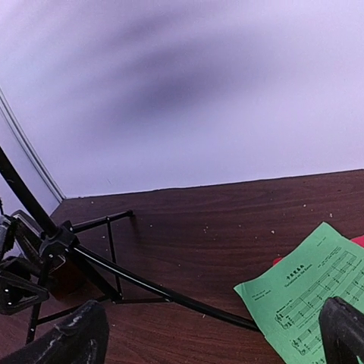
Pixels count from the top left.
Prompt: Between point [76, 334] and point [132, 104], how much farther out is the latter (m)?
Response: ~0.516 meters

Prompt: Tell me the distance between the camera and point [174, 79]. Give it in m.
Response: ~0.514 meters

Prompt: Which is nearer in depth, point [154, 162] or point [118, 49]?
Response: point [118, 49]

